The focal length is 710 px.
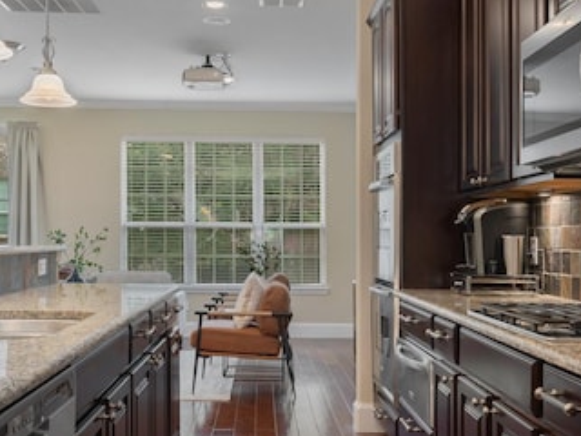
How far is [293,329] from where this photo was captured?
26.7 ft

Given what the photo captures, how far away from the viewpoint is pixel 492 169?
3.12 metres

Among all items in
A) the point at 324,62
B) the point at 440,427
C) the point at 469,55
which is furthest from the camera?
the point at 324,62

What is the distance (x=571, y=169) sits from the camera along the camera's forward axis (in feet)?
8.21

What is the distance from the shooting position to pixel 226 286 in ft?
26.9

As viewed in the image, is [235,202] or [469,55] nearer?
[469,55]

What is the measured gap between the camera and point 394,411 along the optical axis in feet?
11.3

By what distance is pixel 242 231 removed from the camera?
8.26 meters

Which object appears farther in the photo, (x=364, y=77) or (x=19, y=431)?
(x=364, y=77)

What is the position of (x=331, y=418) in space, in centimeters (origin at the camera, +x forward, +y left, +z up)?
(445, -26, -127)

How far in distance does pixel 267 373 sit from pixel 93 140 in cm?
368

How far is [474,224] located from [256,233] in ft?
16.4

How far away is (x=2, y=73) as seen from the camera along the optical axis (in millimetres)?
6701

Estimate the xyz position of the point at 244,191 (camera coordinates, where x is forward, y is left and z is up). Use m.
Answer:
(8.27, 0.54, 0.30)

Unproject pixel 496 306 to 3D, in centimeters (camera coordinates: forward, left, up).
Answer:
(257, -75, -32)

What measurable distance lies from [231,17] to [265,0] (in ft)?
1.43

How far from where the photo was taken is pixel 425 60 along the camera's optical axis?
3.63m

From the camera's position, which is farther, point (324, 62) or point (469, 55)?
point (324, 62)

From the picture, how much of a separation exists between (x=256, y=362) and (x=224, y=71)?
2641 mm

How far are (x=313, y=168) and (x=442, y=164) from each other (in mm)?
4759

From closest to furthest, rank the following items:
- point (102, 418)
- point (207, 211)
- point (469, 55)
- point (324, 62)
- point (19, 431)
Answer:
point (19, 431) < point (102, 418) < point (469, 55) < point (324, 62) < point (207, 211)

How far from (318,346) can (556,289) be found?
464 cm

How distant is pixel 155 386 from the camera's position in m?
2.77
